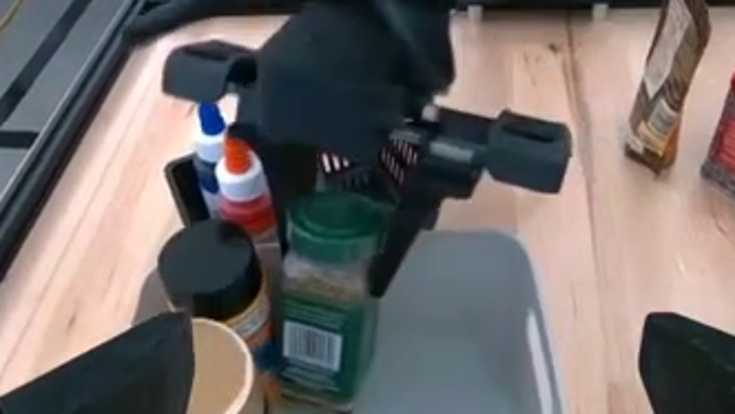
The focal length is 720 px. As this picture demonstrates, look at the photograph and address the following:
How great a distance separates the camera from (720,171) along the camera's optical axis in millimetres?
466

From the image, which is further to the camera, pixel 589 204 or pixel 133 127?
pixel 133 127

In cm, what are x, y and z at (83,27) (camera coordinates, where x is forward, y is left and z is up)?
(232.4, 92.6, 58.3)

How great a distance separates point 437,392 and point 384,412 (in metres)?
0.031

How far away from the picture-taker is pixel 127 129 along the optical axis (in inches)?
22.61

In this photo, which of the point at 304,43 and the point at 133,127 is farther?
the point at 133,127

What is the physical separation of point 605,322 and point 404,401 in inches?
4.94

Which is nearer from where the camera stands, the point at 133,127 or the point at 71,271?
the point at 71,271

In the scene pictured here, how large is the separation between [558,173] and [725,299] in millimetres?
199

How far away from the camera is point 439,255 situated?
0.377m

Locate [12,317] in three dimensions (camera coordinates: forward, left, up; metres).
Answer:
(0.449, 0.226, -0.070)

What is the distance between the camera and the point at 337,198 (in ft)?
1.091

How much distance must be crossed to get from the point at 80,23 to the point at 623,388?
2339 mm

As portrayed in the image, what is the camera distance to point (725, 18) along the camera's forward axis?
1.976 feet

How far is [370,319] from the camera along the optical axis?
0.350m

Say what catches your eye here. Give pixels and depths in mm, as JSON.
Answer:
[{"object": "green-capped jar", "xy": [335, 299], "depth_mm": 333}, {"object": "small orange-capped bottle", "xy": [235, 184], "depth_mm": 383}, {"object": "black-lidded jar", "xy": [206, 273], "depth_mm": 318}, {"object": "tan-lidded jar", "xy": [224, 408], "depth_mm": 270}]

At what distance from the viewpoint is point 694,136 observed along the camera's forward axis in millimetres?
509

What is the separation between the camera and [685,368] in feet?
0.312
